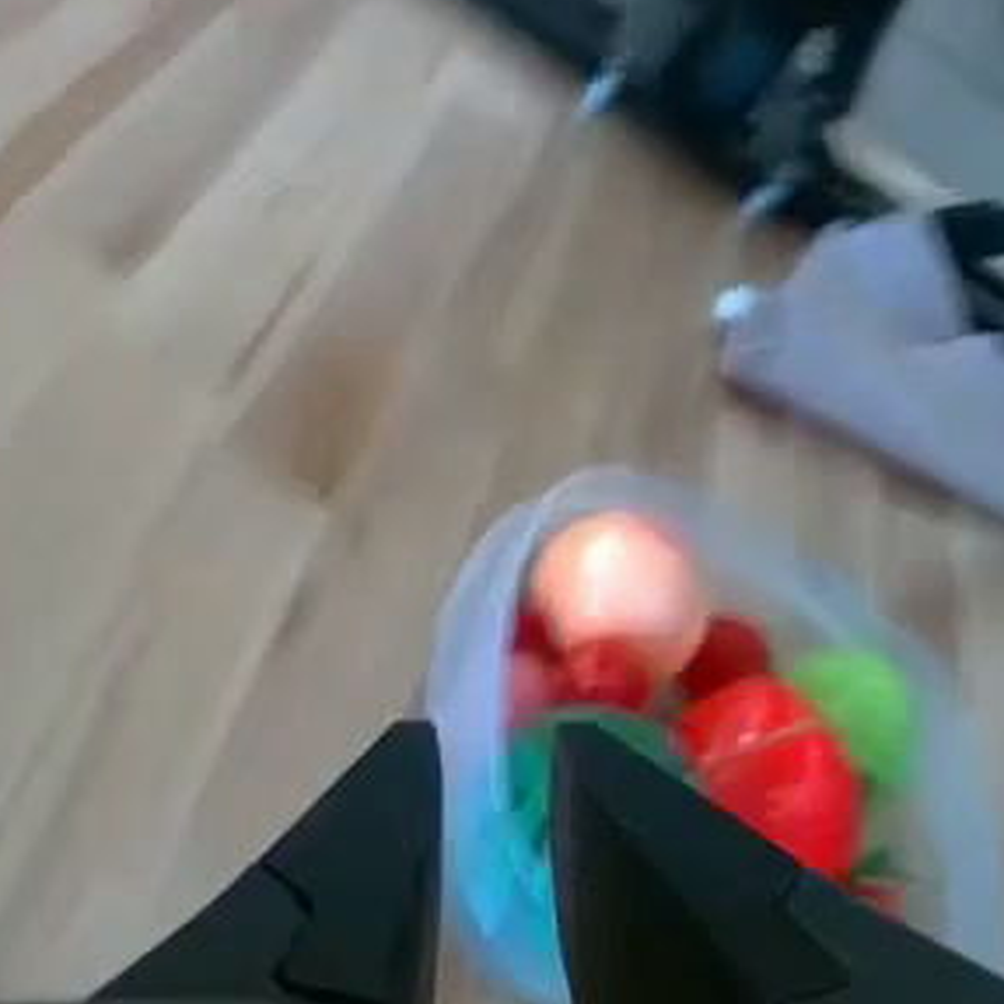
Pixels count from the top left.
Query: How far into the scene is the light green ball @ 848,680, counting from the camera?
Result: 34.0 cm
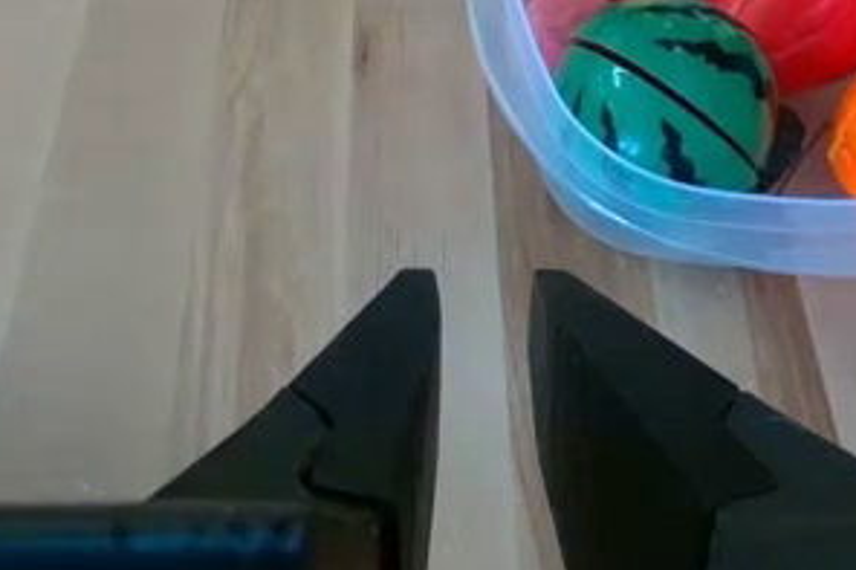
Query: How far into the scene is the dark green watermelon, counting from the camera?
Result: 24.0 cm
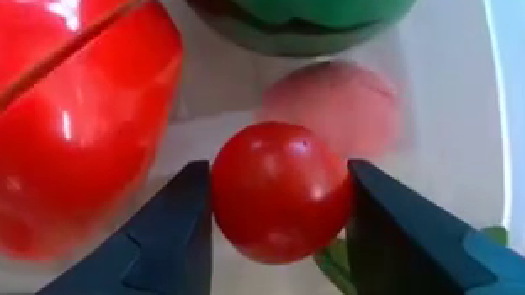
Query: How far into the scene is the small round red tomato @ 280,176, counting from the camera?
Result: 9.0 cm
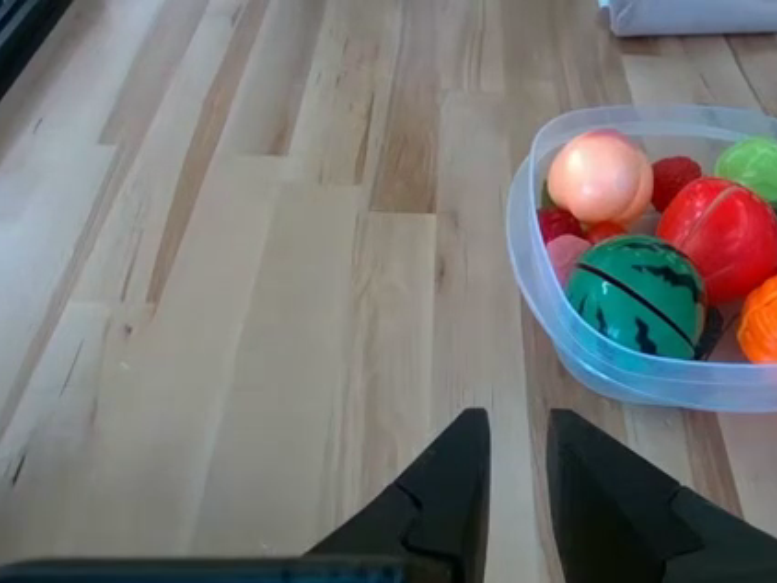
Query: How far into the scene is the dark green striped melon ball @ 636,285, counting from the camera?
Result: 24.0 cm
